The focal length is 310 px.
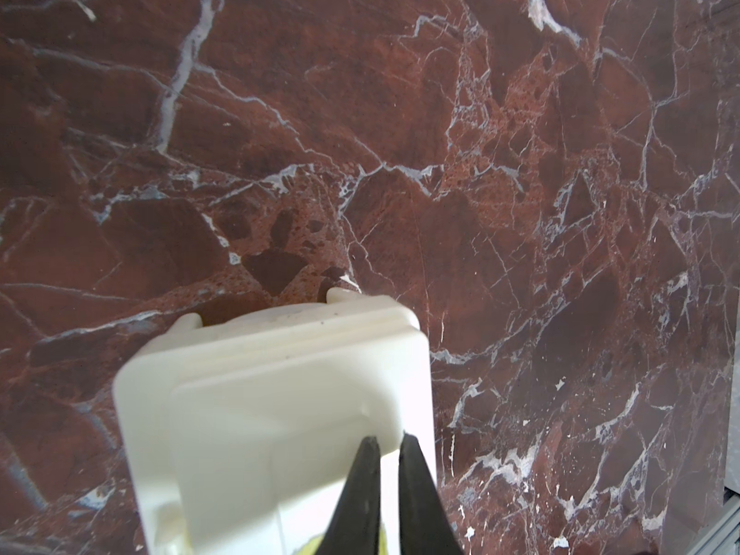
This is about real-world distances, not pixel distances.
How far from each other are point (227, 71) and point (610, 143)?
32.3 cm

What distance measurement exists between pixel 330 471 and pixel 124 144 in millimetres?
157

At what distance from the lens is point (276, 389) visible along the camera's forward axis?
92 mm

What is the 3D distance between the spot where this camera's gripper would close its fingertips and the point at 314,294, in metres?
0.106

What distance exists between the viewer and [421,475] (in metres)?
0.076

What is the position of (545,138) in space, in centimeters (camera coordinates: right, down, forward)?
(14.5, -10.7, 24.7)

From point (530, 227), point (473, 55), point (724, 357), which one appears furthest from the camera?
point (724, 357)

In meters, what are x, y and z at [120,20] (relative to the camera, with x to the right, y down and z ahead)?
(-0.108, -0.105, 0.142)

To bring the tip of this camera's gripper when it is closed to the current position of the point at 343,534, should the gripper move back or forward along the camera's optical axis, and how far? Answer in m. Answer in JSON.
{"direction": "back", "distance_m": 0.034}

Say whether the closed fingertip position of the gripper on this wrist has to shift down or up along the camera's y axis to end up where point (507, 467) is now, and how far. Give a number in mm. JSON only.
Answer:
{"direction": "down", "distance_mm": 103}

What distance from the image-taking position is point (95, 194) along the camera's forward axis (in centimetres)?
14.4

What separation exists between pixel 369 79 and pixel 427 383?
0.167 metres

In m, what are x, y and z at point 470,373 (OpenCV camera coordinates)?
(0.078, 0.069, 0.237)

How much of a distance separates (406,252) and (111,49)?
169 millimetres

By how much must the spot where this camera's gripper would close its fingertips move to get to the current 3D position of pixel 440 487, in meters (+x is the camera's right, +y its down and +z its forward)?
(0.048, 0.100, 0.140)

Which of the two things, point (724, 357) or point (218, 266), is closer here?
point (218, 266)

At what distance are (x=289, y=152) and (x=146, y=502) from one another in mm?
149

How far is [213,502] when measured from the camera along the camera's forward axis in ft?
0.294

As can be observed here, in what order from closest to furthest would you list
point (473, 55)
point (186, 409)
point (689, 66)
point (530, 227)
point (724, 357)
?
point (186, 409)
point (473, 55)
point (530, 227)
point (689, 66)
point (724, 357)

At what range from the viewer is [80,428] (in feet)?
0.491

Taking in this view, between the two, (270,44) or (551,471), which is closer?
(270,44)

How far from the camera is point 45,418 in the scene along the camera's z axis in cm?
14.5

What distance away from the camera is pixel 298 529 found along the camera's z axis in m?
0.096

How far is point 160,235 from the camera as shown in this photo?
155 millimetres

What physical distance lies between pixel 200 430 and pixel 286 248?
0.104 meters

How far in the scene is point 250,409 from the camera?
90 mm

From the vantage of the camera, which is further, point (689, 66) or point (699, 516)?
point (699, 516)
